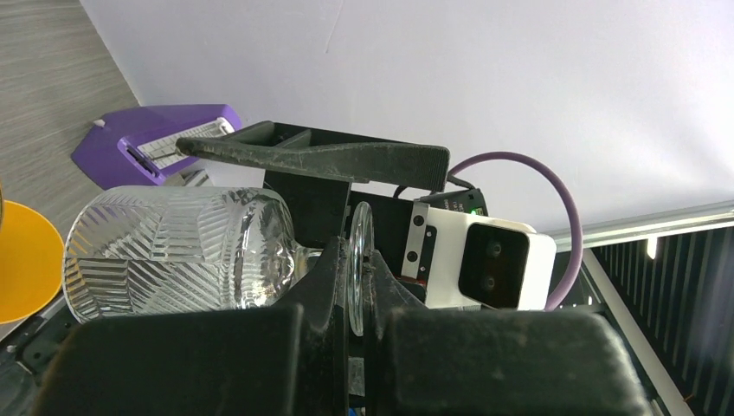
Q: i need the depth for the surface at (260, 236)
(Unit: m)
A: 0.165 metres.
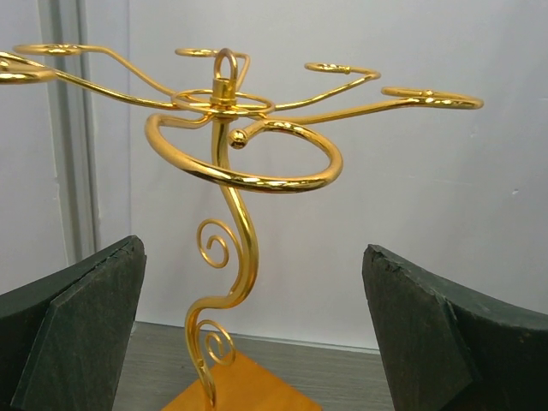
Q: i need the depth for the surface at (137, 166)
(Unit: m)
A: 0.416 metres.
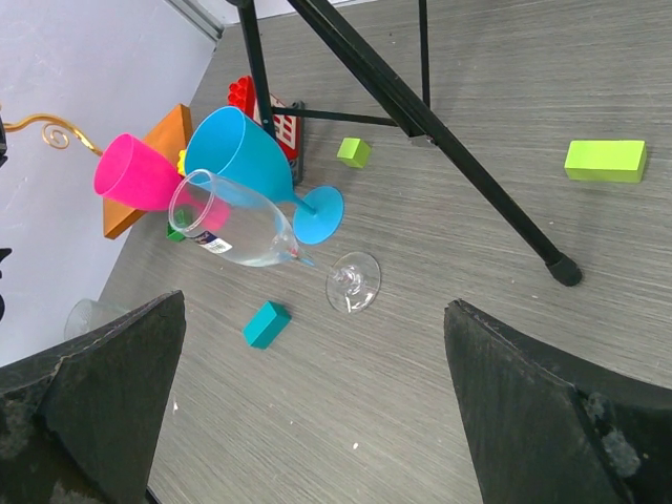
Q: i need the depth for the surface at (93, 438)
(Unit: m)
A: 0.090 metres.
